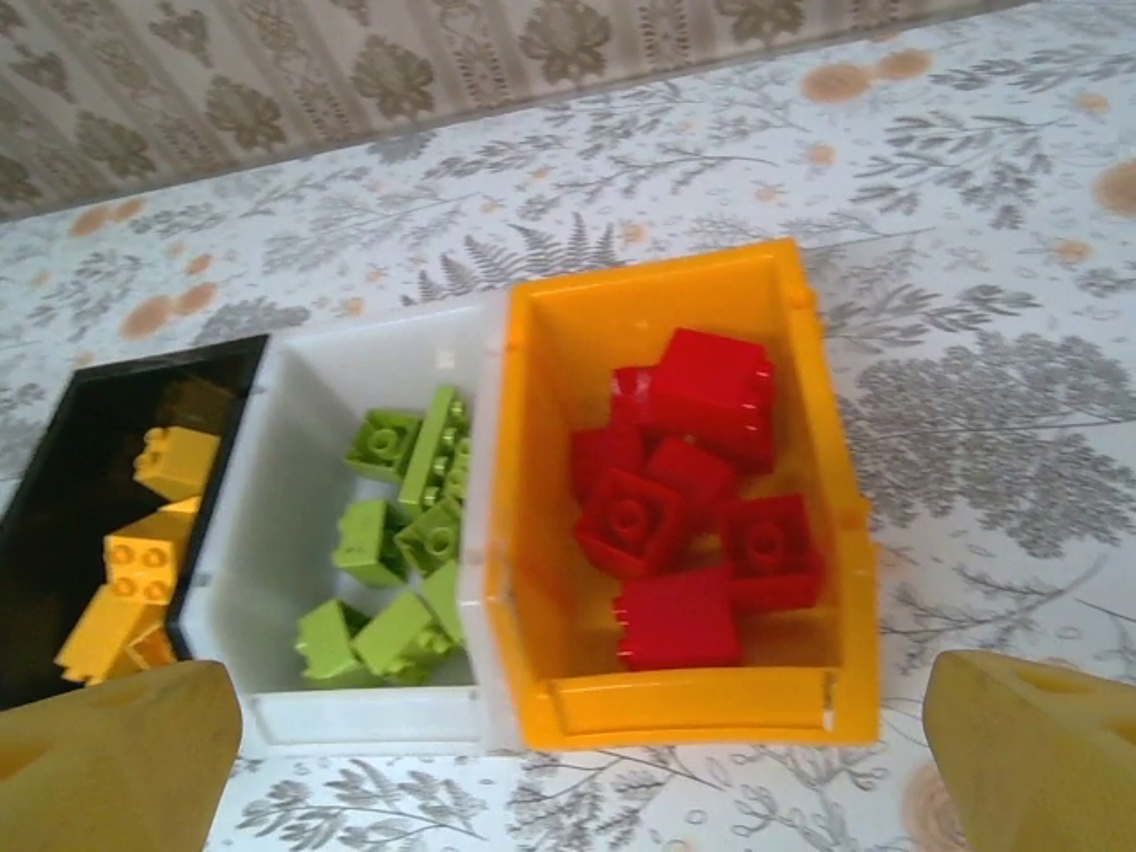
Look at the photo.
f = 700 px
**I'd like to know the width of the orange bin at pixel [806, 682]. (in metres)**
0.120

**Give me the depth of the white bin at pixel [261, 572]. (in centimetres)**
28.3

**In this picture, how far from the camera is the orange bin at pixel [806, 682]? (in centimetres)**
22.0

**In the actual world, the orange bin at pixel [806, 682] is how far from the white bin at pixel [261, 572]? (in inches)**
8.4

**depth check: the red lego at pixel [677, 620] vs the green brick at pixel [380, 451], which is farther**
green brick

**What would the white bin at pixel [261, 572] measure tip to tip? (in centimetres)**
18.0

